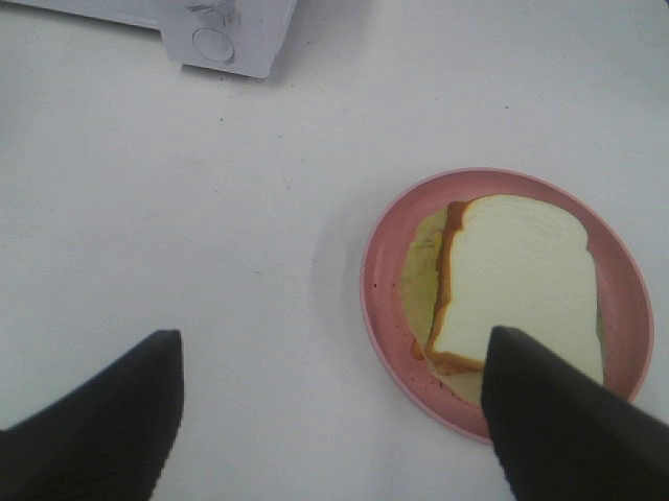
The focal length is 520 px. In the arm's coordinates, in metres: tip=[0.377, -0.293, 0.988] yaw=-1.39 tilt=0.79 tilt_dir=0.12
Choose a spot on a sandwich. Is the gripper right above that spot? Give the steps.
Sandwich: pixel (512, 283)
Going straight down, the gripper lands at: (304, 431)
Error right in the picture ≈ 0.137 m
Error up in the picture ≈ 0.090 m
Picture right, in the arm's axes = (cos(yaw), sin(yaw)) = (cos(-1.39), sin(-1.39)) = (0.180, -0.984)
Picture up, in the arm's axes = (-sin(yaw), cos(yaw)) = (0.984, 0.180)
Move = error right × picture right + error up × picture up = 0.137 × (0.180, -0.984) + 0.090 × (0.984, 0.180) = (0.113, -0.119) m
New position = tip + move = (0.377, -0.293) + (0.113, -0.119) = (0.490, -0.412) m
Length of the move = √(0.113² + (-0.119)²) = 0.164 m
Lined up (within 0.02 m)? 0.164 ≥ 0.02, so no
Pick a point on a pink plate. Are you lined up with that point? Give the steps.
Pink plate: pixel (382, 262)
Going straight down, the gripper lands at: (304, 431)
Error right in the picture ≈ 0.058 m
Error up in the picture ≈ 0.121 m
Picture right, in the arm's axes = (cos(yaw), sin(yaw)) = (cos(-1.39), sin(-1.39)) = (0.180, -0.984)
Picture up, in the arm's axes = (-sin(yaw), cos(yaw)) = (0.984, 0.180)
Move = error right × picture right + error up × picture up = 0.058 × (0.180, -0.984) + 0.121 × (0.984, 0.180) = (0.130, -0.035) m
New position = tip + move = (0.377, -0.293) + (0.130, -0.035) = (0.507, -0.328) m
Length of the move = √(0.130² + (-0.035)²) = 0.135 m
Lined up (within 0.02 m)? 0.135 ≥ 0.02, so no
